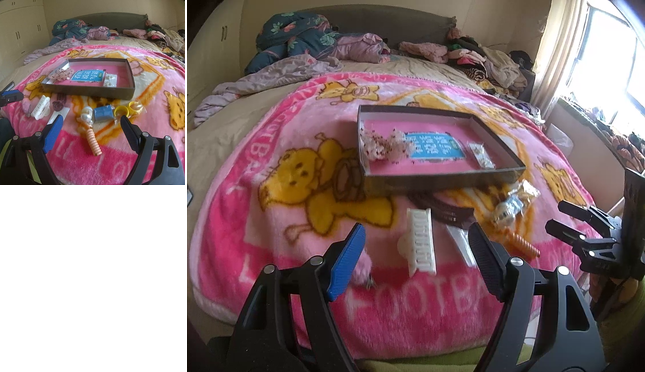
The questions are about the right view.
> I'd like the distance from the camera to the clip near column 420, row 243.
6.9 inches.
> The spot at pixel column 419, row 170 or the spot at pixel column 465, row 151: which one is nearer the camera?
The spot at pixel column 419, row 170.
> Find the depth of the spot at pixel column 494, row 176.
10.9 inches.
